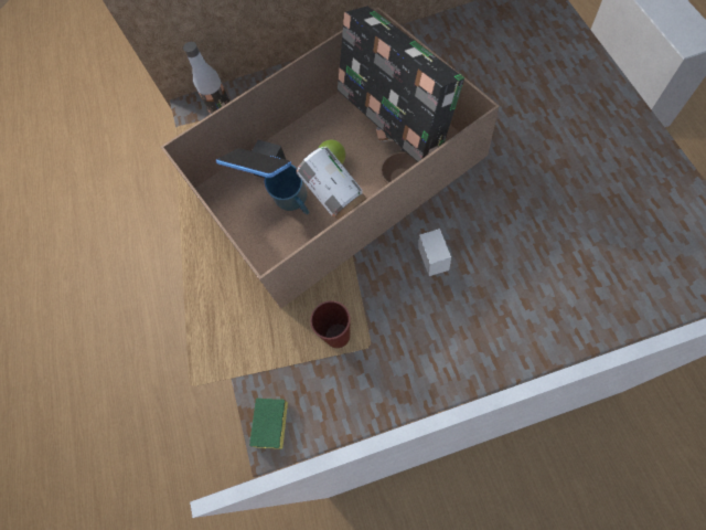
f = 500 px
The cup at 331,324 — depth in cm? Roughly is fine. Answer: Its depth is about 105 centimetres.
The jar at 330,182 — depth in cm? Roughly is fine. Answer: Its depth is about 96 centimetres.
The mug at 286,189 — depth in cm? Roughly is fine. Answer: Its depth is about 118 centimetres.
The spot at pixel 424,250 — depth in cm? Roughly is fine. Answer: Its depth is about 104 centimetres.
The sponge at 268,423 — depth in cm? Roughly is fine. Answer: Its depth is about 96 centimetres.
The spot at pixel 475,447 — depth in cm? Roughly is fine. Answer: Its depth is about 181 centimetres.
What's the range from the camera to the spot at pixel 141,154 in cm? Roughly is fine. Answer: It's roughly 250 centimetres from the lens.
